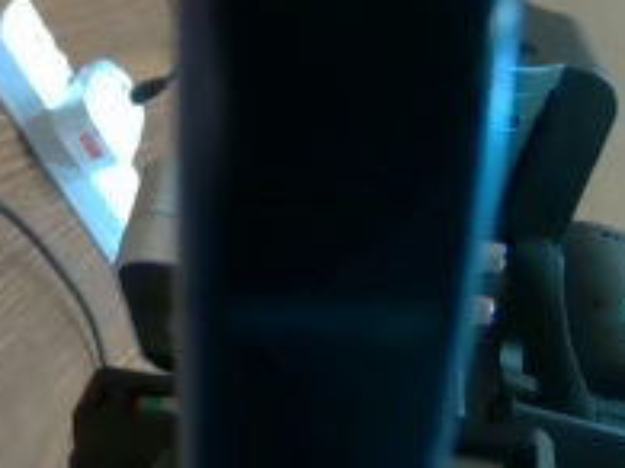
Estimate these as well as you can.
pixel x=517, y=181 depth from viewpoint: 0.275m
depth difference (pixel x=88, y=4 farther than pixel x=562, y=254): 0.466m
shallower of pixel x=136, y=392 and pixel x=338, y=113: Pixel x=338, y=113
